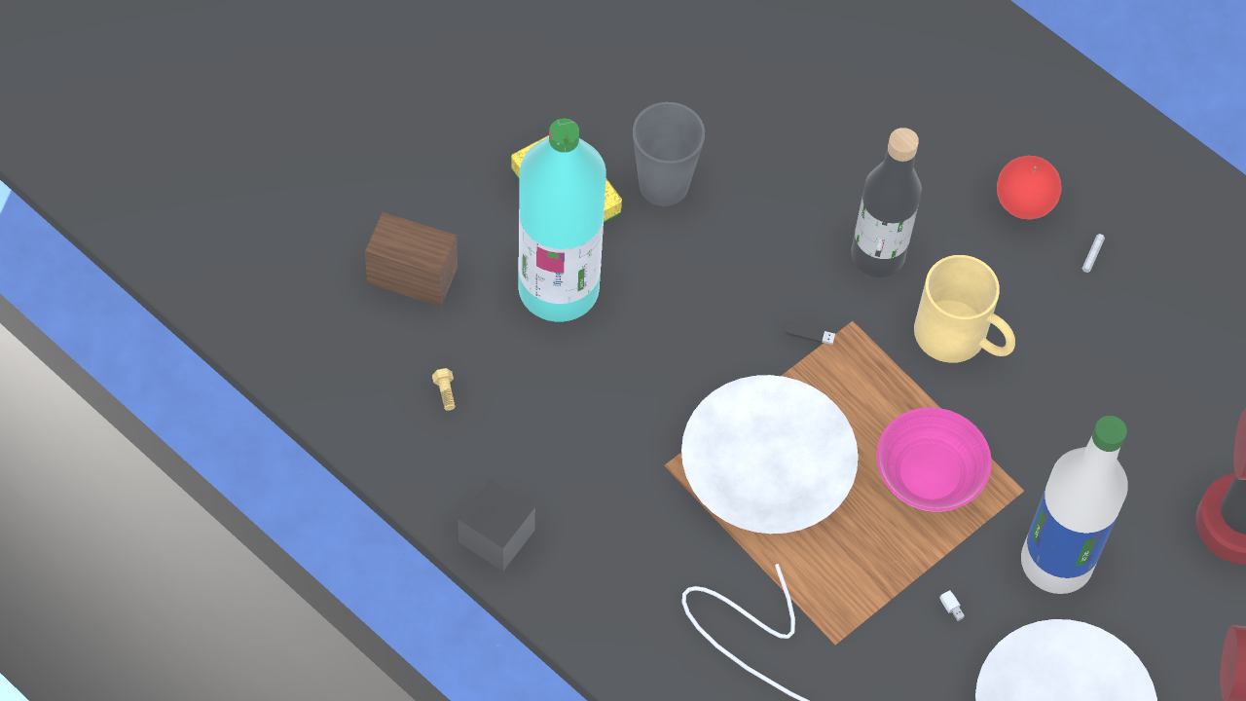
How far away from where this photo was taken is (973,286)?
3.10 meters

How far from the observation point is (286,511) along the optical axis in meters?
3.94

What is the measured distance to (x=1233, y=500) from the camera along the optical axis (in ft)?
9.70

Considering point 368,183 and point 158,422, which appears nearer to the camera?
point 368,183

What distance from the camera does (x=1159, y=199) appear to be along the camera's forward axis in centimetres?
322.0

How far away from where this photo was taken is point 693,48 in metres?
3.29

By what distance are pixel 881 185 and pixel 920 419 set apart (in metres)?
0.25

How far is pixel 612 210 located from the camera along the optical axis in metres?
3.16

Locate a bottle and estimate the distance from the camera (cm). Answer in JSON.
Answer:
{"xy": [561, 224], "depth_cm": 293.8}

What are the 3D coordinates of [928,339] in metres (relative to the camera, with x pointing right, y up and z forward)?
(0.326, 0.012, 3.092)

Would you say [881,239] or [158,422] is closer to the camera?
[881,239]

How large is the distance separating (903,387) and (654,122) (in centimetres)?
39.4

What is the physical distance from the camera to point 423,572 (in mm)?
3907

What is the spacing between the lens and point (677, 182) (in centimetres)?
314.0

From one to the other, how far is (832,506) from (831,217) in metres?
0.36

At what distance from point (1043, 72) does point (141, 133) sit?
101.7cm

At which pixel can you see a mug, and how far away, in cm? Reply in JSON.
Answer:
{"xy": [960, 311], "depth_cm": 313.8}

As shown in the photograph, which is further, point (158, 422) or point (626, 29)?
point (158, 422)

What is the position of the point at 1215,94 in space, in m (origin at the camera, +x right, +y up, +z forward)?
(0.883, 0.381, 4.321)
